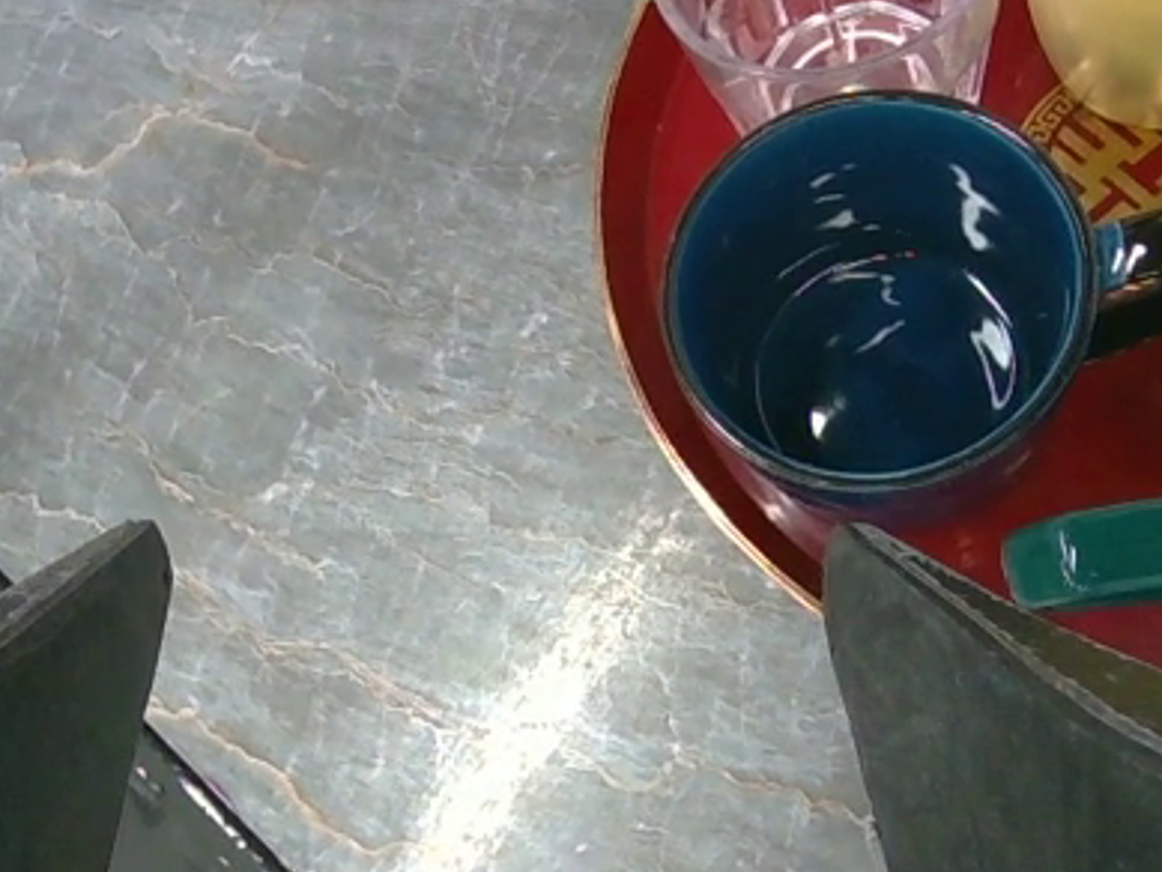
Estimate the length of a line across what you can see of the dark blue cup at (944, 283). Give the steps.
Actual size ≈ 8.5 cm
Opposite edges: (808, 105), (1044, 414)
Size in the image = √((1044 − 808)² + (414 − 105)²) = 389 px
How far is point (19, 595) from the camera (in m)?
0.117
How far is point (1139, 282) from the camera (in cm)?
23.5
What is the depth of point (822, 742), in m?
0.307
